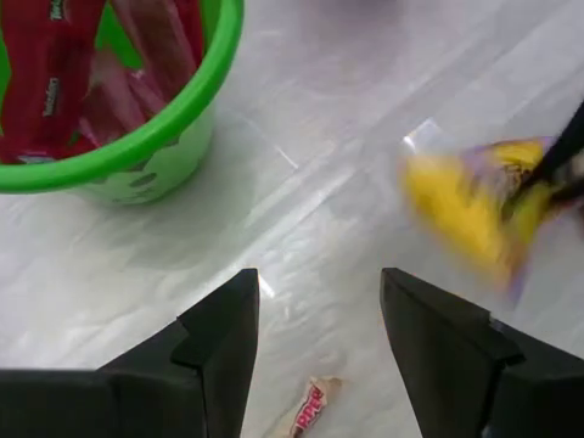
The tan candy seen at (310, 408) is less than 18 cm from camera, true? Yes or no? no
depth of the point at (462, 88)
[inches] 12.6 in
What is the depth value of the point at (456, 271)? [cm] 28.2 cm
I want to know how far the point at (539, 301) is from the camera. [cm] 28.1 cm
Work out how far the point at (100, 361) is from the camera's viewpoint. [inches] 9.8 in
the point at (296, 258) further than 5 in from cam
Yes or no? yes
